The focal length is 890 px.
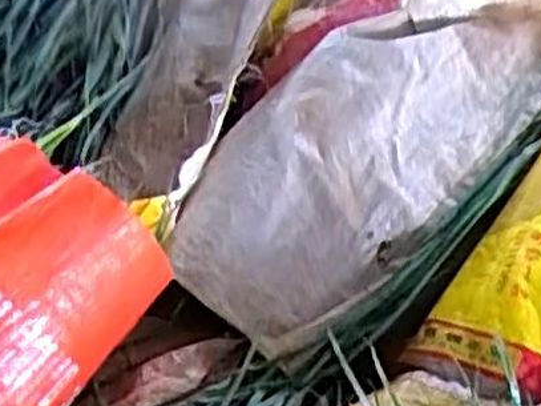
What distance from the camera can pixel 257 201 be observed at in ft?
2.629

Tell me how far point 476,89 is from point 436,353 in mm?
383

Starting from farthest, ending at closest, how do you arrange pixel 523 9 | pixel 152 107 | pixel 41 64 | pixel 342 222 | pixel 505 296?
1. pixel 523 9
2. pixel 41 64
3. pixel 152 107
4. pixel 342 222
5. pixel 505 296

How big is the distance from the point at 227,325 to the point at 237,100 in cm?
38.4

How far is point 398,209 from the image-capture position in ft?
2.724

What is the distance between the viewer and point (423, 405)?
682mm

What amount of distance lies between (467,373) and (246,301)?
0.200 metres

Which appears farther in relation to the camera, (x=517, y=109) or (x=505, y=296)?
(x=517, y=109)

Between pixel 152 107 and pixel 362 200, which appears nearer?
pixel 362 200

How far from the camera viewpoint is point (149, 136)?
949 millimetres

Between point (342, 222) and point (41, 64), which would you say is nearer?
point (342, 222)

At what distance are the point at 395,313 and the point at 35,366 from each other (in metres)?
0.316

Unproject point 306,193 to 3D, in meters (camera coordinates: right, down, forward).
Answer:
(0.033, -0.009, 0.823)

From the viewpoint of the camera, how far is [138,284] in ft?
2.137

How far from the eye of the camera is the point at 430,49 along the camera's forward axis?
39.49 inches

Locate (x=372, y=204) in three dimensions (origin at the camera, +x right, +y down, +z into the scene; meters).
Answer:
(0.096, 0.001, 0.826)

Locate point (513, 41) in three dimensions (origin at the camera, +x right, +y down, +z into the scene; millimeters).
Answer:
(287, -191, 1026)

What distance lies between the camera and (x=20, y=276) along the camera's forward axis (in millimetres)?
604

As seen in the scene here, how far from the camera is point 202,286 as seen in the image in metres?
0.774

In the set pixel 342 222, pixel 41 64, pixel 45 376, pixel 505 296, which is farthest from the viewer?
pixel 41 64

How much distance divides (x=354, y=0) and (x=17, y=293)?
76.7cm

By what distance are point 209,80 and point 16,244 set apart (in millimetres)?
466

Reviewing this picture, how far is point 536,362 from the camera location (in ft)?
2.367
